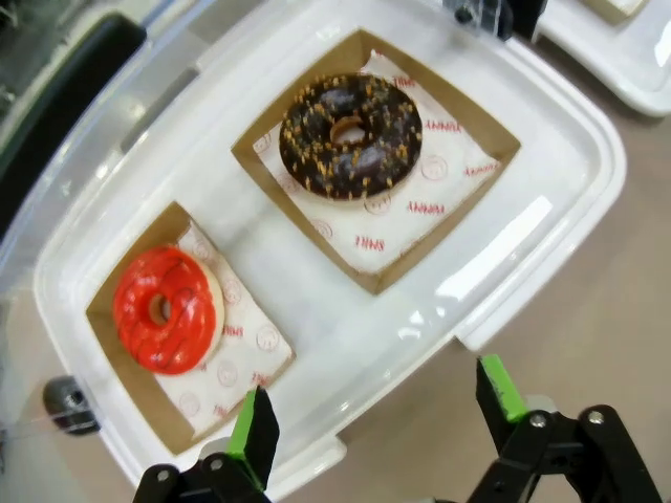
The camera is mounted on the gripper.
Give me the depth of the red-glazed donut at (164,309). Roughly 26.0 cm.
Camera distance of the chocolate donut at (351,135)? Roughly 25.0 cm.
Distance between the point at (346,165) and the chocolate donut at (351,135) please Roughly 3.4 cm.
Estimate the distance between the camera and the point at (622,194). Roughly 23.6 cm.
